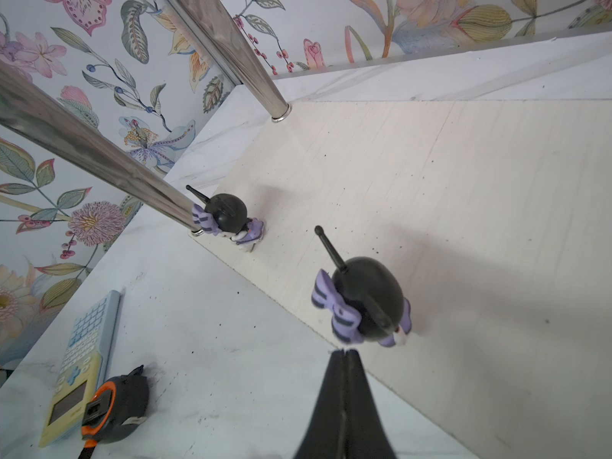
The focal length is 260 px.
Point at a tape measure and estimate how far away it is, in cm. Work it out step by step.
Pixel: (116, 409)
Opposite edges: (97, 389), (125, 437)
Size in the image = √((125 − 97)² + (437 − 389)²) = 56 px
Real size ≈ 5.6 cm
Distance = focal length × real size / size in the image = 260 × 5.6 / 56 = 26.0 cm
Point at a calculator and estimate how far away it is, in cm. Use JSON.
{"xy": [79, 365], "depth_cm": 34.2}
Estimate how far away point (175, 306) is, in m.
0.340
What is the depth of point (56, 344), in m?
0.425
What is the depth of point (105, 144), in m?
0.208
